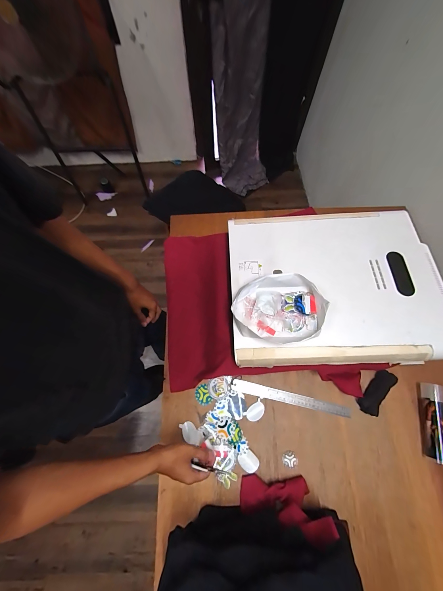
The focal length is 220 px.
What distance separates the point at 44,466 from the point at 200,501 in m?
0.376

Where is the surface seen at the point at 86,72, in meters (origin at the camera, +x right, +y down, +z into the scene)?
(-0.676, -1.117, 1.125)

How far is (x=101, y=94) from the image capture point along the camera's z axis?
3.949ft

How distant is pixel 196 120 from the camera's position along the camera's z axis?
1.662m

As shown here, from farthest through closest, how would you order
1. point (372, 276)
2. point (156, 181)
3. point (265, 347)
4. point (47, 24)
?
point (156, 181), point (47, 24), point (372, 276), point (265, 347)

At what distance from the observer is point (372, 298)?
1.811ft

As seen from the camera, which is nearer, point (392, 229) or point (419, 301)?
point (419, 301)

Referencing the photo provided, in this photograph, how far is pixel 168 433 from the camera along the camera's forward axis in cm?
59.3

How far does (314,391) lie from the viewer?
63.1cm

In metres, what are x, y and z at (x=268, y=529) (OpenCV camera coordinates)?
(0.094, 0.472, 0.453)

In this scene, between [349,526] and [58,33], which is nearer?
[349,526]

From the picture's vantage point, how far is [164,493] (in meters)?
0.552

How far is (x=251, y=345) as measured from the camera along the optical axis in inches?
20.41

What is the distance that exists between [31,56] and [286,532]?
6.939ft

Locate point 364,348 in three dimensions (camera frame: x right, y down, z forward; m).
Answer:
(0.320, 0.119, 0.504)

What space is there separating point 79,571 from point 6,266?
1.666 meters

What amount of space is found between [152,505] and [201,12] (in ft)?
8.222

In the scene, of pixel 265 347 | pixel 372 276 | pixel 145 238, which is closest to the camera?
pixel 265 347

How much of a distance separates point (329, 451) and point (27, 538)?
1.578m

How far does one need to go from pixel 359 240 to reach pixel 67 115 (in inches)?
81.73

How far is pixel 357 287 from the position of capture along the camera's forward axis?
0.570 meters

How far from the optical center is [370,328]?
1.724 feet
